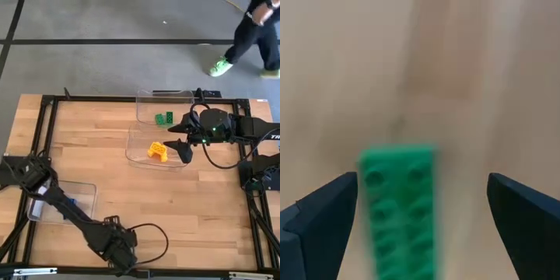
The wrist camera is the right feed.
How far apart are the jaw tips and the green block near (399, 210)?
0.7 in away.
